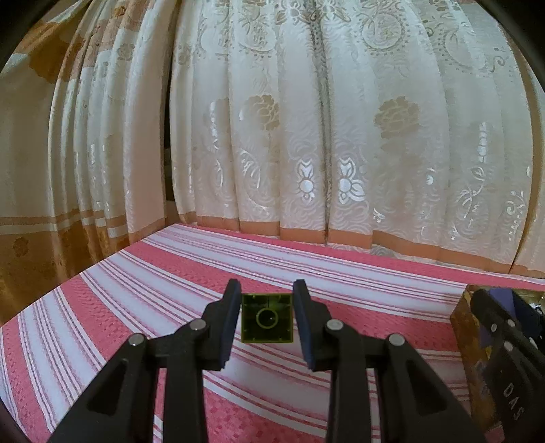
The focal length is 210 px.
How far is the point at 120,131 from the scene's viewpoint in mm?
460

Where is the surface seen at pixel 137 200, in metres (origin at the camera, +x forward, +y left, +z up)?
(0.405, 0.294, 0.075)

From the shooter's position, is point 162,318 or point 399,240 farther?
point 399,240

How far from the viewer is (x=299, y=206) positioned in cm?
39.3

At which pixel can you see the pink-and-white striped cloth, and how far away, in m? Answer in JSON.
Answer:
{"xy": [136, 307], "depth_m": 0.228}

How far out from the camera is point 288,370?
163 mm

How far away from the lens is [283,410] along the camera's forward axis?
0.124m

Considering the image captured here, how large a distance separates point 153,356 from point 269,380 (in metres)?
0.134

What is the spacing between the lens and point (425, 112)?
0.229 metres

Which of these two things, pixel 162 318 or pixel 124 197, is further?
pixel 124 197

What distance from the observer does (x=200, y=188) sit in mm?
464

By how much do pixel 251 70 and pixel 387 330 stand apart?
0.490 metres

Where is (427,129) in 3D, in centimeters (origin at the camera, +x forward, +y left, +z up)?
(24.0, -27.2, 17.5)

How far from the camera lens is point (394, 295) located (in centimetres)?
25.7

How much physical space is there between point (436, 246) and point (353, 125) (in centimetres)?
28.3

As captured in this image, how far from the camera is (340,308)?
244mm

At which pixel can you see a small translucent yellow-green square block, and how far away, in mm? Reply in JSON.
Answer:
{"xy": [267, 319], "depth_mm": 109}

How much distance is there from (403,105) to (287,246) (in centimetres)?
35.6

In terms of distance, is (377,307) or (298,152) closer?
(377,307)
